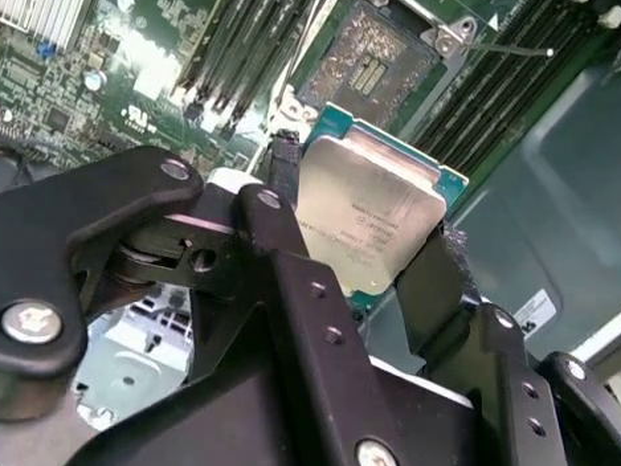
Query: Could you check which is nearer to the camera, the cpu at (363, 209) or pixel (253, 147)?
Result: the cpu at (363, 209)
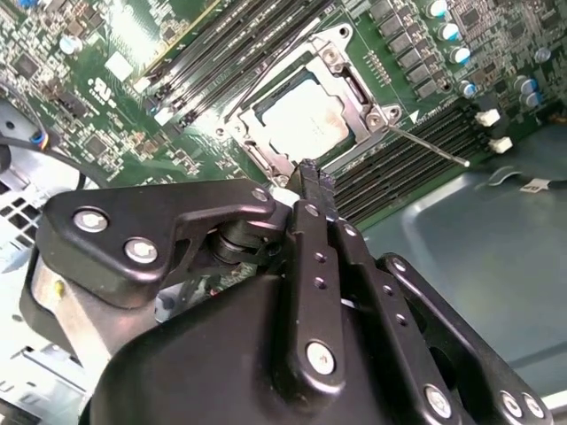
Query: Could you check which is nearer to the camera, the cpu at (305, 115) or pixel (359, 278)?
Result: pixel (359, 278)
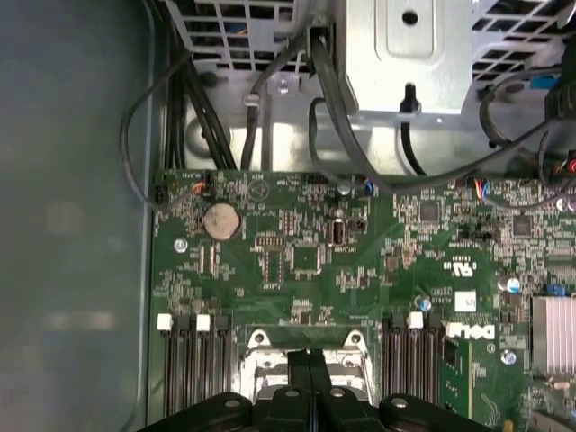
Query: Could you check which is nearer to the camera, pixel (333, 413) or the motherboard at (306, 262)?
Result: pixel (333, 413)
